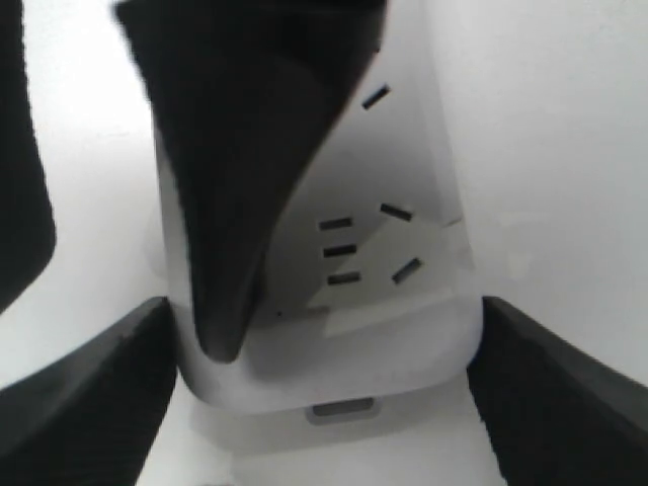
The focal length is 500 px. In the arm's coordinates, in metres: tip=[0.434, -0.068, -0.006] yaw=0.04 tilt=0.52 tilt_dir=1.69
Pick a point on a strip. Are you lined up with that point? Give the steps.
Strip: at (407, 270)
Going straight down, the gripper lands at: (329, 353)
Gap right in the image ≈ 0.018 m
Gap up in the image ≈ 0.018 m
Image right, in the arm's axes = (cos(yaw), sin(yaw)) = (cos(0.04), sin(0.04)) = (0.999, 0.040)
Image up, in the arm's axes = (-sin(yaw), cos(yaw)) = (-0.040, 0.999)
Move = gap right × image right + gap up × image up = 0.018 × (0.999, 0.040) + 0.018 × (-0.040, 0.999) = (0.017, 0.019) m
Goal = tip + move = (0.434, -0.068) + (0.017, 0.019) = (0.451, -0.049) m
Length of the move = √(0.017² + 0.019²) = 0.025 m
Lined up (within 0.02 m)? 0.025 ≥ 0.02, so no
